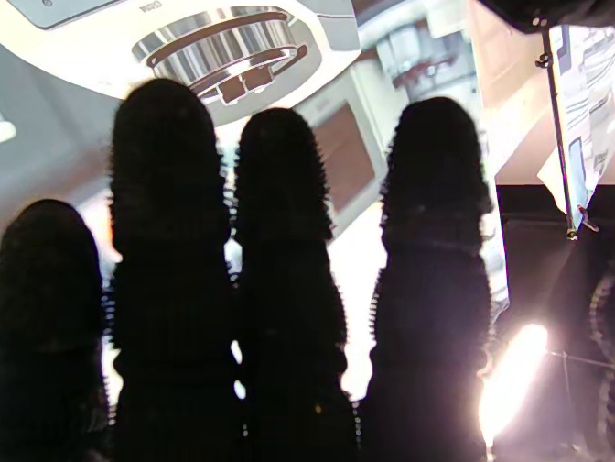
The depth gap between the surface at <305, 83> and the farther surface at <575, 321> is 224 cm.
The depth gap between the surface at <52, 8> and the farther surface at <547, 267> is 279 cm.
The depth gap between the surface at <233, 122> and the farther surface at <586, 111> is 116 cm.
The surface at <191, 5> is at a depth of 68 cm.
The vector from the surface at <52, 8> to the surface at <191, 5> has a length of 20 cm.
distance from the surface at <547, 267> to the surface at <586, 111> is roughly 168 cm
